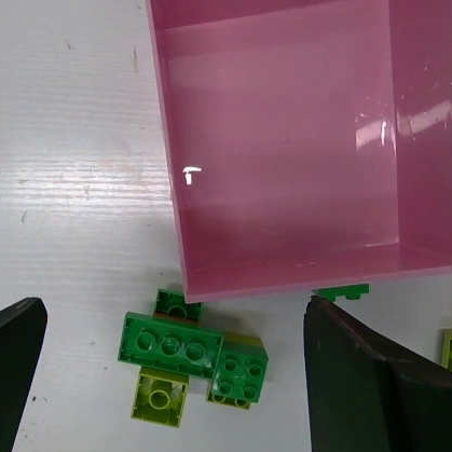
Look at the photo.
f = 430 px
(1) Determine whether the lime green lego at (160, 393) is narrower than 2 centimeters. True or false?
Solution: false
(2) Depth reading at the wide pink bin at (311, 112)? Give it in centimetres.
Solution: 27.6
(3) Please report the distance between the lens and the lime green lego at (160, 393). Give it in centimetres.
Solution: 27.7
